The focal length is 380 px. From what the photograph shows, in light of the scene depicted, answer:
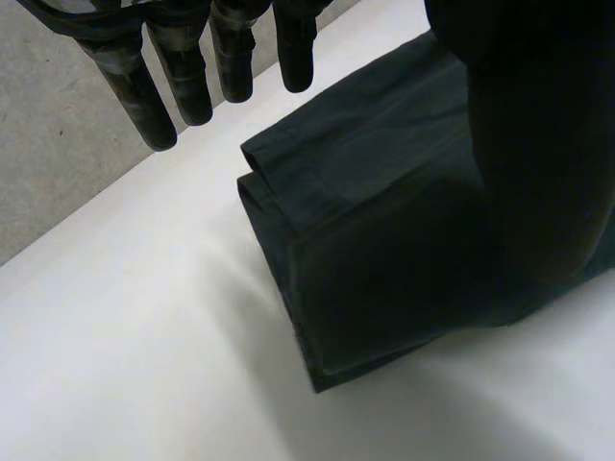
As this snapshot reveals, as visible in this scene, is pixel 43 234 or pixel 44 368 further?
pixel 43 234

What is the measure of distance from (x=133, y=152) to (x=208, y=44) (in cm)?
21.8

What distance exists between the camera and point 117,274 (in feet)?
1.37

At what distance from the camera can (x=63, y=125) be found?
553mm

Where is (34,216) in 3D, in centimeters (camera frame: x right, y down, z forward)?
(-41.7, -2.6, 56.8)

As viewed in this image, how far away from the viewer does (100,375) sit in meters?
0.32

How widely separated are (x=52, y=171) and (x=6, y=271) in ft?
0.52

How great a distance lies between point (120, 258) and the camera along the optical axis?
0.44 meters

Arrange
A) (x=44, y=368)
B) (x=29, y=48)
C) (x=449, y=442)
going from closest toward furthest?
(x=449, y=442) < (x=44, y=368) < (x=29, y=48)

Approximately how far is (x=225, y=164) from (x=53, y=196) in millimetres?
297

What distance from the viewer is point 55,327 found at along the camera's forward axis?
390mm

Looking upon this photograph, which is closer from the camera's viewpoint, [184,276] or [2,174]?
[184,276]

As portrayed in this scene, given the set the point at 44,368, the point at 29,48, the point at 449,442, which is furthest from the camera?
the point at 29,48

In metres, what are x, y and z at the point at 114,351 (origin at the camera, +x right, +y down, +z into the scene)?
(-0.171, 0.105, 0.331)

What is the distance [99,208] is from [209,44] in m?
0.32

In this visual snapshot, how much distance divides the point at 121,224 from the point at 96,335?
18.5 centimetres

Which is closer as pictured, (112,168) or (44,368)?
(44,368)

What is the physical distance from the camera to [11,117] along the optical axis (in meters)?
0.52

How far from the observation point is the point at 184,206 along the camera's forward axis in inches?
18.22

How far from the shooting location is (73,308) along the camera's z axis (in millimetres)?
402

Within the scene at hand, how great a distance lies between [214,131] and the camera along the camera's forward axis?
0.58 m

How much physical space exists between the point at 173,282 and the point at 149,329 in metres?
0.05

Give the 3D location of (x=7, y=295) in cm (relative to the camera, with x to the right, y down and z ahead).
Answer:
(-38.7, 7.9, 48.0)
